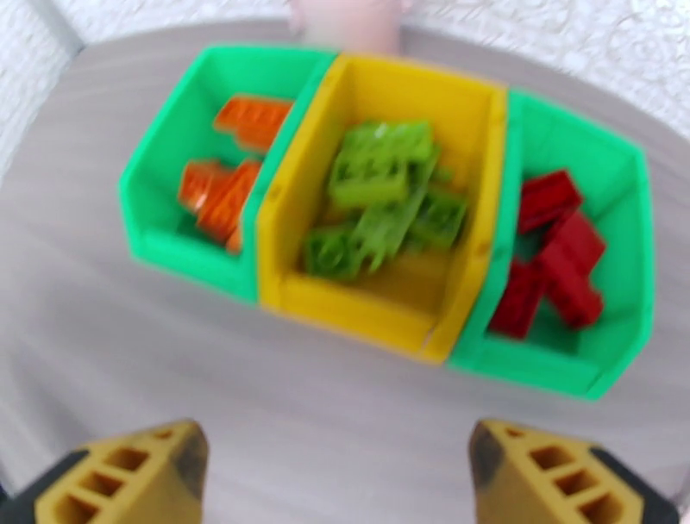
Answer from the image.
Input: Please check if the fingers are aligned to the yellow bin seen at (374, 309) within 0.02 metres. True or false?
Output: False.
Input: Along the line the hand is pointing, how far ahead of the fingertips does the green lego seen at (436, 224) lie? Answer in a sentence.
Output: The gripper's remaining advance to be level with the green lego seen at (436, 224) is 16.7 centimetres.
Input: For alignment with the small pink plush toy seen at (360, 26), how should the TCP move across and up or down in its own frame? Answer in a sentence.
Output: The in-plane displacement from the gripper axis to the small pink plush toy seen at (360, 26) amounts to 1.3 centimetres right and 14.2 centimetres up.
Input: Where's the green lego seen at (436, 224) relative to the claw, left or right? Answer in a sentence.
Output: Relative to my fingers, the green lego seen at (436, 224) is on my right.
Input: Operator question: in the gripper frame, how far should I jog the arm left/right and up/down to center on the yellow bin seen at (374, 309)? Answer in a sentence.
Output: To center the yellow bin seen at (374, 309) on the tool axis, the gripper moves 1.6 centimetres right and 3.0 centimetres down.
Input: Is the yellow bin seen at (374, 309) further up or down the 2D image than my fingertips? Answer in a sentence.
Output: The yellow bin seen at (374, 309) is further up in the 2D image.
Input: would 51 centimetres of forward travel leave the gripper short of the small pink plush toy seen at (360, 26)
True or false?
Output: False.
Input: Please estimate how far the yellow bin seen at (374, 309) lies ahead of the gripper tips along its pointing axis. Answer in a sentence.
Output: The forward offset of the yellow bin seen at (374, 309) from the gripper's fingertips along the tool axis is 11.0 centimetres.
